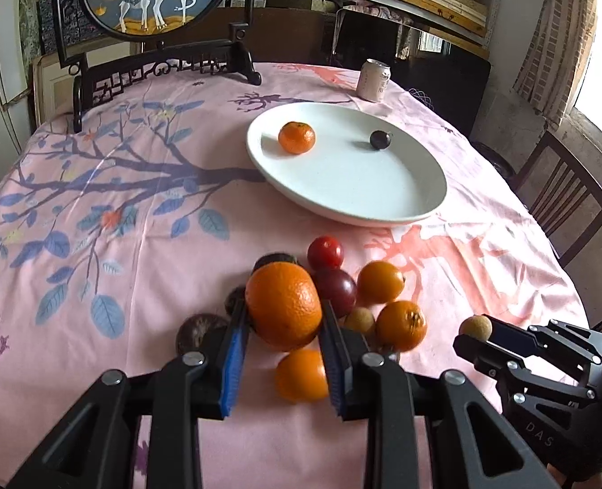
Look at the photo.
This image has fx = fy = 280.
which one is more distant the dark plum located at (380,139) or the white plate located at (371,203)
The dark plum
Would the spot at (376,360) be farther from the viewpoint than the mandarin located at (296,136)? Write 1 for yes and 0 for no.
0
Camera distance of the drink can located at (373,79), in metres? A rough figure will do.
0.49 metres
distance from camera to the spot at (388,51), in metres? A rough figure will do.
2.09 metres
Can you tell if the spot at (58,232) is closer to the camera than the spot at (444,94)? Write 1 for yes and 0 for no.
1
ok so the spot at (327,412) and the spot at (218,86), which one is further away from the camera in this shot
The spot at (218,86)
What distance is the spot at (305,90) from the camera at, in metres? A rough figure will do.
0.51 metres
